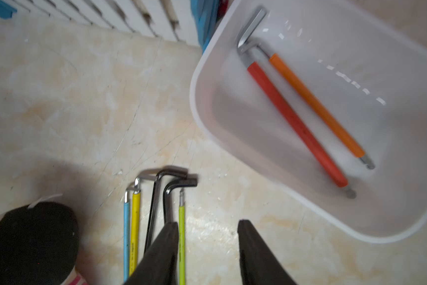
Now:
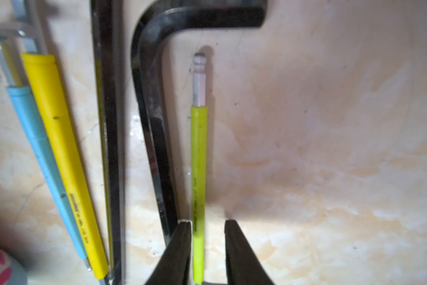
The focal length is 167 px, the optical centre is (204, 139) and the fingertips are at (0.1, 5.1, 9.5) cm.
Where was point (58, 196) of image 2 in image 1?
[125, 245]
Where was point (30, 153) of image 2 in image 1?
[120, 226]
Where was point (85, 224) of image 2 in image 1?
[133, 259]
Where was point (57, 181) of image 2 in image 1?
[128, 237]
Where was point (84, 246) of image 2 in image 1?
[129, 273]
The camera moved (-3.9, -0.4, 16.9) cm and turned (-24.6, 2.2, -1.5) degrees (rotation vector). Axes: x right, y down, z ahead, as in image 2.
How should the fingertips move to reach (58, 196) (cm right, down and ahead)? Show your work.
Same point in image 1: (125, 245)
Lens distortion: small
Without the rotation = (125, 245) rotated by (24.6, -2.2, 1.5) degrees = (128, 161)
Parallax in x = 128 - 58 = 70 px
Pixels from centre = 128 - 204 = -76 px
Depth = (focal length * move right - pixels from centre * move ahead) / parallax = (167 * (-3.9) - (-76) * 16.9) / 70 = (-651.3 - (-1284.4)) / 70 = 633.1 / 70 = 9.0 cm
Right of the camera ≈ -7.9 cm
Down from the camera ≈ 2.9 cm
From the fingertips = (right, down, depth) - fingertips = (-7.9, 2.9, 9.0) - (0.1, 5.1, 9.5) = (-8.0, -2.2, -0.5) cm
Between the fingers? no
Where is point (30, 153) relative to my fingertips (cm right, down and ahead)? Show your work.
Same point in image 1: (120, 226)
Lens distortion: small
Without the rotation = (120, 226) rotated by (24.6, -2.2, 1.5) degrees = (121, 146)
Parallax in x = 121 - 30 = 91 px
Pixels from centre = 121 - 204 = -83 px
Depth = (focal length * move right - pixels from centre * move ahead) / parallax = (167 * (-3.9) - (-83) * 16.9) / 91 = (-651.3 - (-1402.7)) / 91 = 751.4 / 91 = 8.3 cm
Right of the camera = (x - centre x) * depth / focal length = (30 - 204) * 8.3 / 167 = -8.6 cm
Down from the camera = (y - centre y) * depth / focal length = (153 - 139) * 8.3 / 167 = 0.7 cm
From the fingertips = (right, down, depth) - fingertips = (-8.6, 0.7, 8.3) - (0.1, 5.1, 9.5) = (-8.7, -4.4, -1.2) cm
Between the fingers? no
